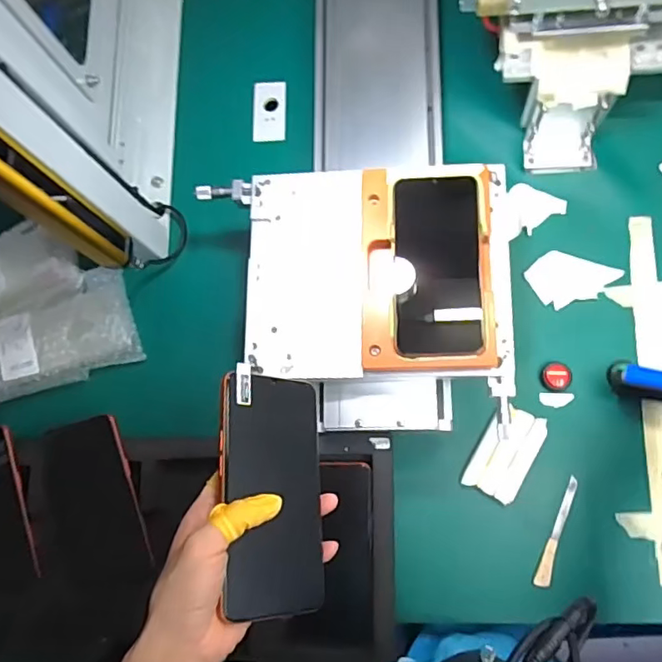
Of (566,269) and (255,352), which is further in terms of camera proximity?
(566,269)

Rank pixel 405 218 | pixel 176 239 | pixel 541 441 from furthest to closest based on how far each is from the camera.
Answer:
1. pixel 405 218
2. pixel 176 239
3. pixel 541 441

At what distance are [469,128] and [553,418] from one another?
13.44 inches

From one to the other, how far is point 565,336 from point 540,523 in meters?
0.20

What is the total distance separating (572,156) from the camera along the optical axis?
59.9 cm

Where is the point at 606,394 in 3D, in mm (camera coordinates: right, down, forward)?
(290, 66, 545)

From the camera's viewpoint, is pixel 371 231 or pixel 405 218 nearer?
pixel 371 231

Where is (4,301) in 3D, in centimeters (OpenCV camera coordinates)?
(-34.8, -2.9, 61.1)

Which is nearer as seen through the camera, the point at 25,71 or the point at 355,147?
the point at 25,71

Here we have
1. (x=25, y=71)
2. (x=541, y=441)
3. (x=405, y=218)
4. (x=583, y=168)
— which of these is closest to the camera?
(x=25, y=71)

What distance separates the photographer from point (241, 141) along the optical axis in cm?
66.5

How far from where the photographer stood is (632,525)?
510 millimetres

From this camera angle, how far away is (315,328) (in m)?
0.49

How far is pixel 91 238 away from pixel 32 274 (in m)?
0.19

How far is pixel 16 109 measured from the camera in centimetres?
42.9

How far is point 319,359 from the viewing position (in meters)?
0.48

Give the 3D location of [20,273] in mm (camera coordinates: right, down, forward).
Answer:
(-332, -60, 615)

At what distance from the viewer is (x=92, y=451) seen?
0.58m

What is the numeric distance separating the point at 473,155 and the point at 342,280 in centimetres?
25.7

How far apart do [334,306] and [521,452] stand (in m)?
0.24

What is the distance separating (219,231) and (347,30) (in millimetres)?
252

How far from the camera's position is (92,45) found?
0.58m

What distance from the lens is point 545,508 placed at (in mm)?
528
